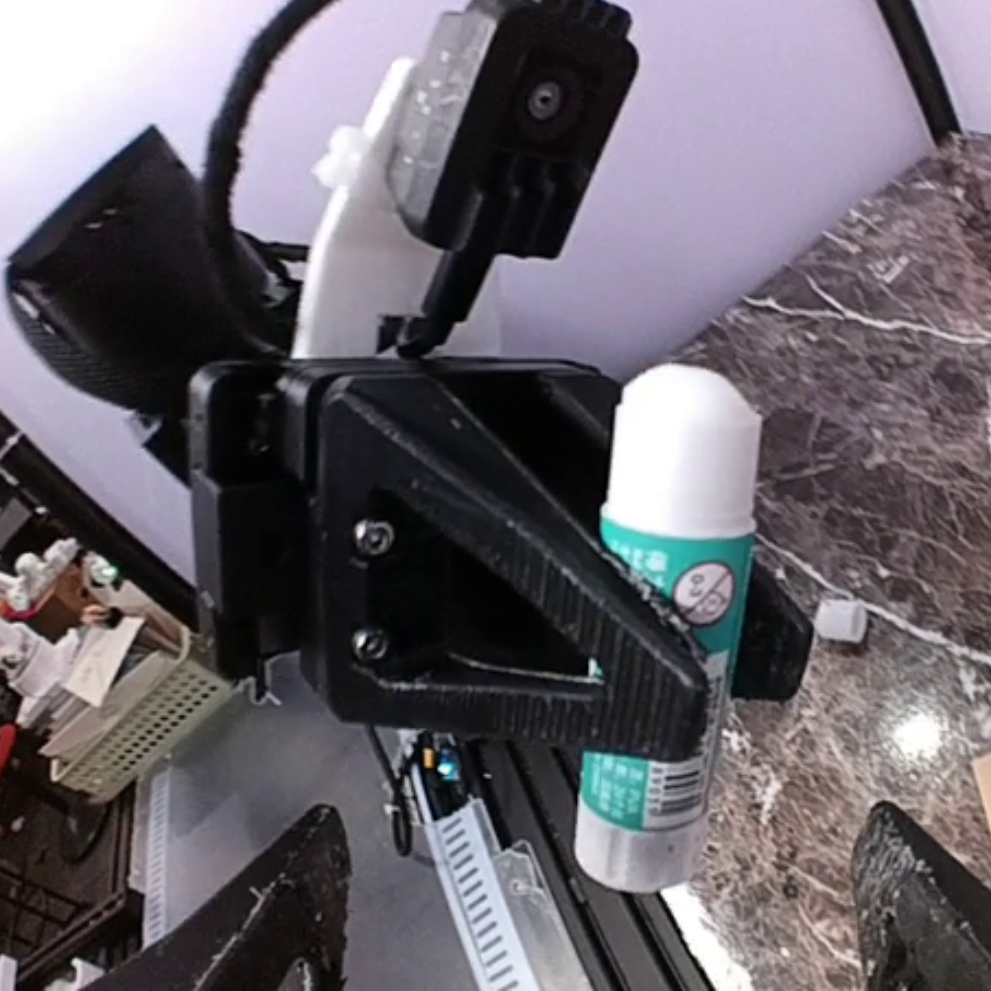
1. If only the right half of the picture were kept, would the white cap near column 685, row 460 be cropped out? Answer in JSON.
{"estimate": "no"}
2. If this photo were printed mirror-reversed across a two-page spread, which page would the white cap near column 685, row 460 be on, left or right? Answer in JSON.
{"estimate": "left"}
